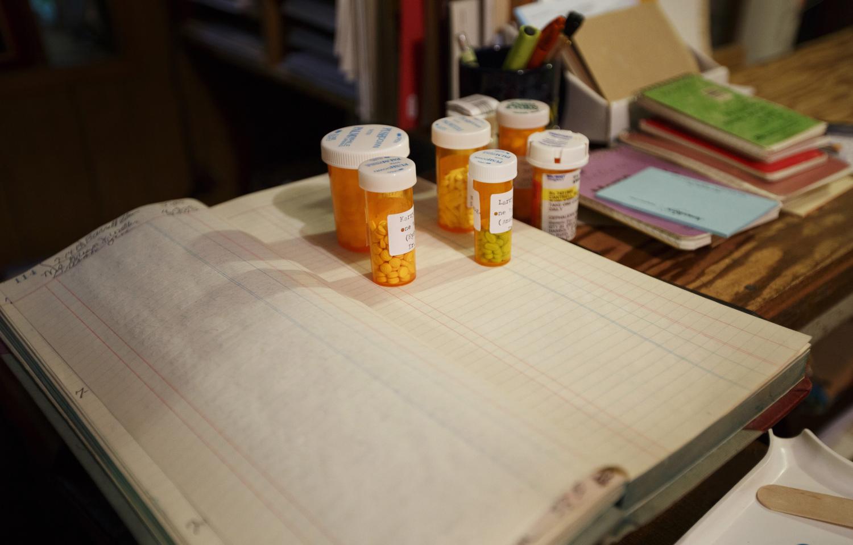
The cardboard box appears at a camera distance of 689 millimetres.
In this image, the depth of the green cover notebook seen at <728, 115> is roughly 663 millimetres.
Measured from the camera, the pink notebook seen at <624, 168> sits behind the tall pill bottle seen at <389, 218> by 155 millimetres.
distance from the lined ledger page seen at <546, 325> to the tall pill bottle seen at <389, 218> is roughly 102 millimetres
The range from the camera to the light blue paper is 607 millimetres.
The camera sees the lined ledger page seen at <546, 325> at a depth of 490 millimetres.
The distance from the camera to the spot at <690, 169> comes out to 661 millimetres.
